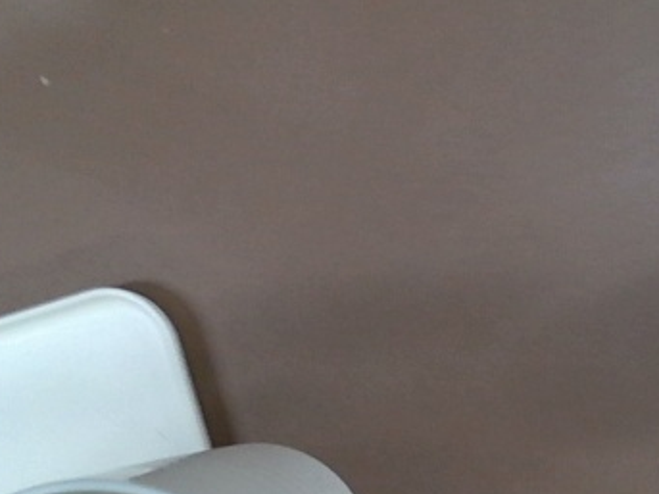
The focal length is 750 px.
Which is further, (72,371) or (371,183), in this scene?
(72,371)

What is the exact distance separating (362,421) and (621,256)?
0.138 metres

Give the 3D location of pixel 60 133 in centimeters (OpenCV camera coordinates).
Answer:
(-12.6, -5.2, 37.2)

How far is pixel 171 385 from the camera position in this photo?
35.8 cm

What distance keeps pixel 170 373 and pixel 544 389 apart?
0.574ft

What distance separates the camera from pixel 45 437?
37.5 cm

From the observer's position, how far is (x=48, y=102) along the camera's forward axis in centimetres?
37.3

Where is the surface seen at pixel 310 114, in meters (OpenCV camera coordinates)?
(-0.008, -0.059, 0.344)

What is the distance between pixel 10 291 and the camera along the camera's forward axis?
38.0 centimetres

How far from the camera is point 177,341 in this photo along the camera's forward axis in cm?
35.2

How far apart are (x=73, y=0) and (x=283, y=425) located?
220 mm

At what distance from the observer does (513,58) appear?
0.322m

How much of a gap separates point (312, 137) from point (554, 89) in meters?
0.108

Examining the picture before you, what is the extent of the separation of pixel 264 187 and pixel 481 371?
0.130m

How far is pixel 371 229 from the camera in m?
0.338

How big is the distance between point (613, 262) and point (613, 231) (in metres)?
0.013

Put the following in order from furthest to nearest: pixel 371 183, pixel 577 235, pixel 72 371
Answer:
pixel 72 371 > pixel 371 183 > pixel 577 235

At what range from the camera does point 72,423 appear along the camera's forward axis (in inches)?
14.61

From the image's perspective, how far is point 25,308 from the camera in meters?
0.378

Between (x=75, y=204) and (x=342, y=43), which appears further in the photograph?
(x=75, y=204)

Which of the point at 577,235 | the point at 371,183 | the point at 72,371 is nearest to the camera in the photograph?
the point at 577,235

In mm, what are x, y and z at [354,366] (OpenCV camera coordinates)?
(12, 55, 340)

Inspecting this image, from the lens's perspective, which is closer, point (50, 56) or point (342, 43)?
point (342, 43)
